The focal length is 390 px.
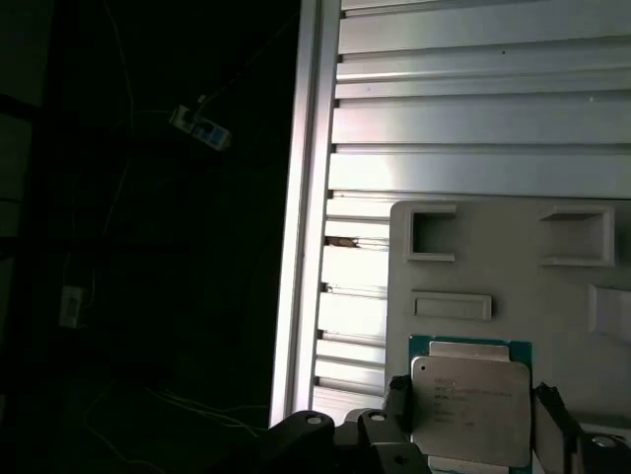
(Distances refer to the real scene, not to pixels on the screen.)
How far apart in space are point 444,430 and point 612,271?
0.196 meters

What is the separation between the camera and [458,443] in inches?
5.90

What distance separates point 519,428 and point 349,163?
22.3 centimetres

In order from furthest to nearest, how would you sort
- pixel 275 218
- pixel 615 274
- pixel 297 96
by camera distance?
pixel 275 218
pixel 297 96
pixel 615 274

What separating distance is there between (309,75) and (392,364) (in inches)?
9.45

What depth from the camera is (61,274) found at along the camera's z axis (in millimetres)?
1343

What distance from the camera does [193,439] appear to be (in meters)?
1.180

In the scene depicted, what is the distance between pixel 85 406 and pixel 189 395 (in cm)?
40.1

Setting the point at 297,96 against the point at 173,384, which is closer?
the point at 297,96

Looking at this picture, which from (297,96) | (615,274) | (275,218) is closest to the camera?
(615,274)

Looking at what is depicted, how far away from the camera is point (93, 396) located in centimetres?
128.0

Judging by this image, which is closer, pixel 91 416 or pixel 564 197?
pixel 564 197

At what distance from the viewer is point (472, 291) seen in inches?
11.11

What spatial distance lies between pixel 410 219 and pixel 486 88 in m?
0.125

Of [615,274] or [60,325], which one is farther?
[60,325]

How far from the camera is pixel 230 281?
1.168 meters

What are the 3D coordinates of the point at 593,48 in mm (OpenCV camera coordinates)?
(200, -140, 277)

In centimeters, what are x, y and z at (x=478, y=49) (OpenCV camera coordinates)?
(12.6, -14.9, 29.7)

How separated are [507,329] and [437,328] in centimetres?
4.8

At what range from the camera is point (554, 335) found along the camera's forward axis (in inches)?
10.59

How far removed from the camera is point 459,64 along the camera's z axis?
0.299 meters

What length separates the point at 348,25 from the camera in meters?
0.322

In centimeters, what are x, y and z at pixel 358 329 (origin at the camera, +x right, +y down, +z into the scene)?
(3.5, 6.7, 30.9)
